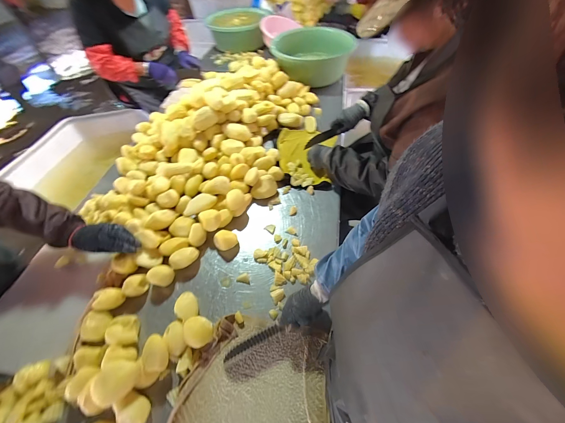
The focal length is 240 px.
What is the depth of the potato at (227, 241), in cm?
71.8
